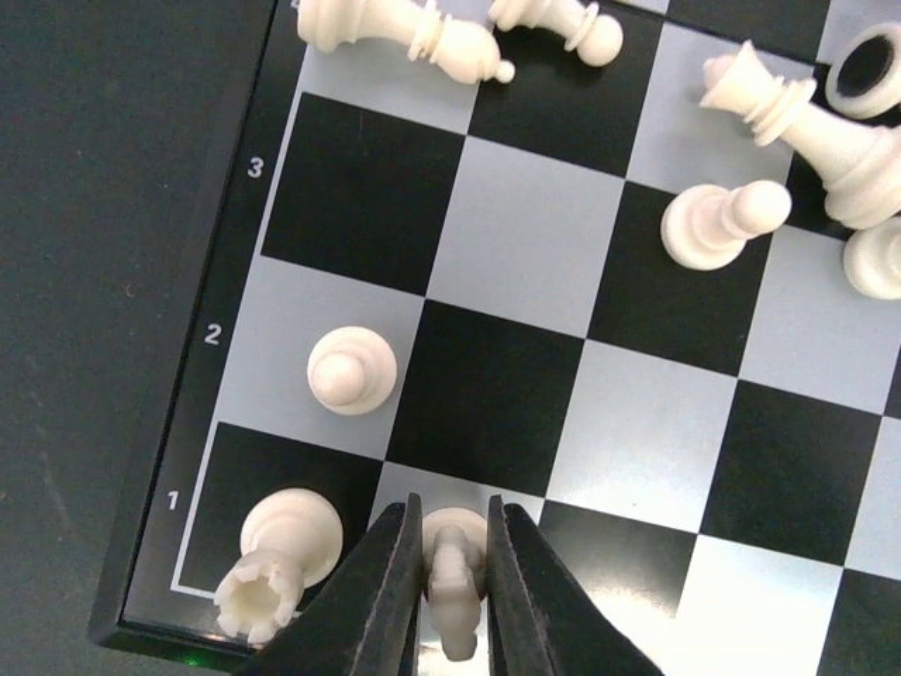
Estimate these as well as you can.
The white pawn at <708, 224> is roughly 0.5 in across.
Looking through the camera, the white pawn at <708, 224> is about 3.8 in away.
A string stretched from the white pawn at <708, 224> to the board at <693, 428> would measure 1.5 in.
